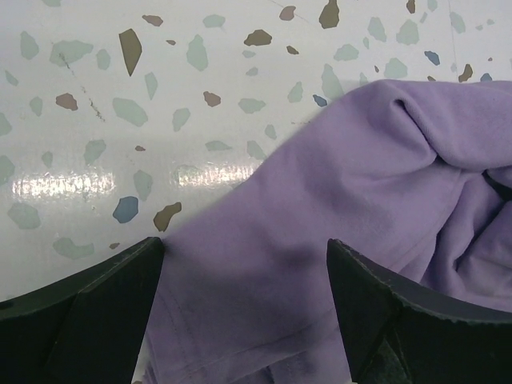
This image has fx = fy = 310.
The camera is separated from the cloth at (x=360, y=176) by 180 millimeters.
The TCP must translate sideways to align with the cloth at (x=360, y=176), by 66 millimeters to the right.
